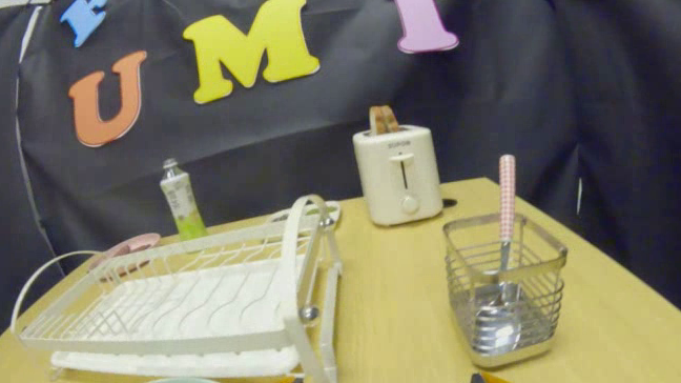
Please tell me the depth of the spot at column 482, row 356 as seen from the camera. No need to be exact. 21 centimeters
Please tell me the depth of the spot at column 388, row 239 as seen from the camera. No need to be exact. 52 centimeters
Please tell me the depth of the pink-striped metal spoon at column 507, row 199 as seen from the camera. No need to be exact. 27 centimeters
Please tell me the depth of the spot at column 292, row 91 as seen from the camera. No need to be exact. 82 centimeters
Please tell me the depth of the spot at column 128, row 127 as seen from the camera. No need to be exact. 82 centimeters
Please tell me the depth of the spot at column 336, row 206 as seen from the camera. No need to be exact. 70 centimeters
